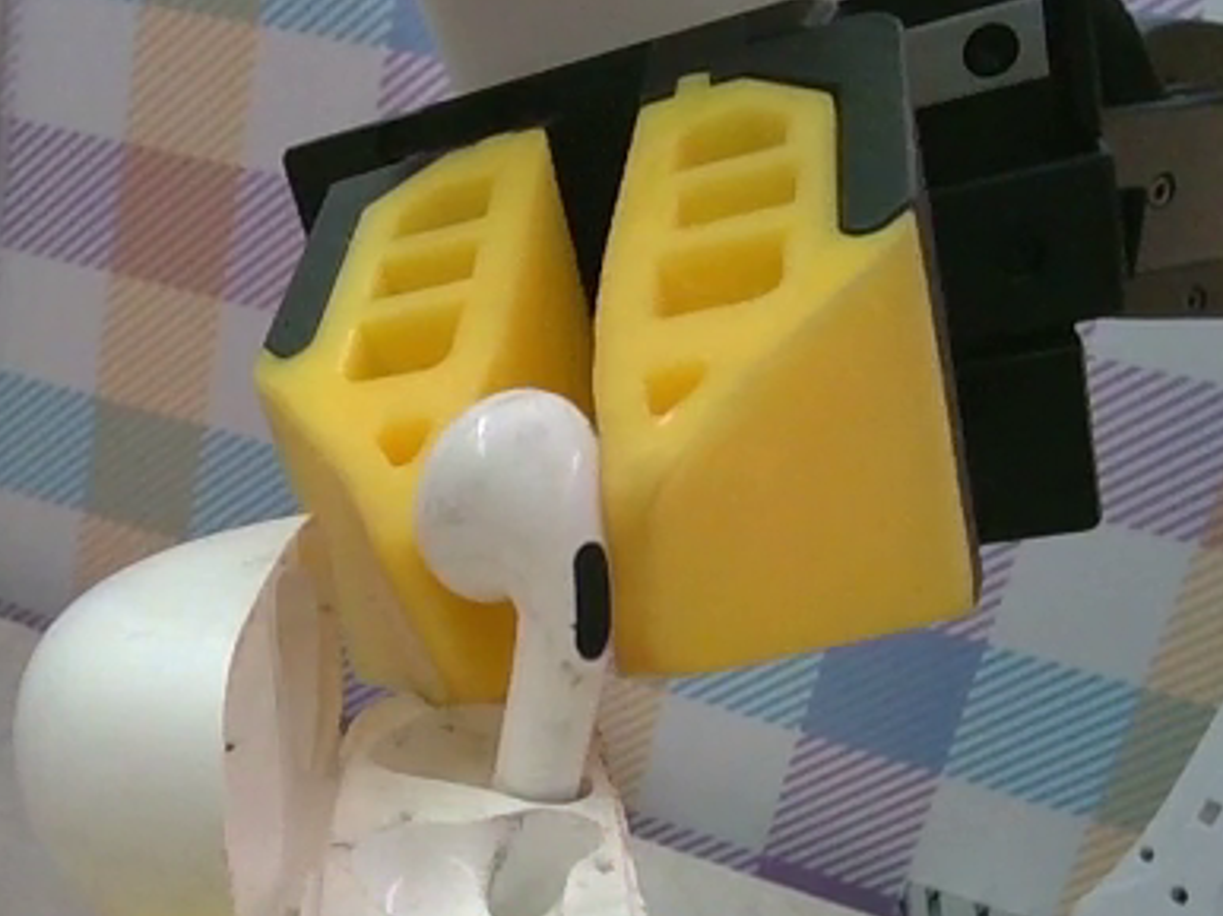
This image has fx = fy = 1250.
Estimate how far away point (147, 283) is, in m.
0.855
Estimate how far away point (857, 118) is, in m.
0.106
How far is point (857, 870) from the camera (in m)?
0.791
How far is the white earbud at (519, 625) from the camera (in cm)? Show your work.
Real span ≈ 2.5 cm
Edges: (498, 395), (536, 799)
Span in the image = sqrt((536 - 498)^2 + (799 - 395)^2) = 406 px
Distance from the camera = focal length * real span / span in the image = 1250 * 2.5 / 406 = 7.7 cm
